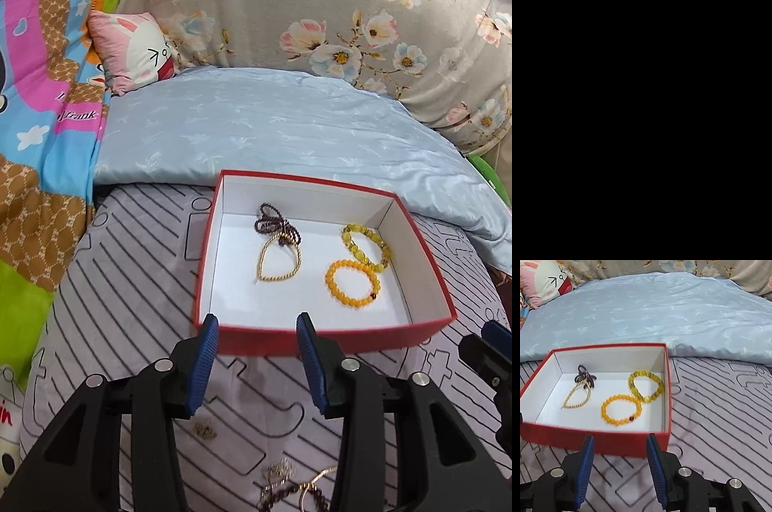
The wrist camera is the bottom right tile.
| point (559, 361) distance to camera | 33.5 cm |
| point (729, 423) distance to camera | 24.9 cm |
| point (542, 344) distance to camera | 38.9 cm |
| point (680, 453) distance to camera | 21.8 cm |
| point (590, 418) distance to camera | 26.6 cm |
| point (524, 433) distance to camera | 20.5 cm |
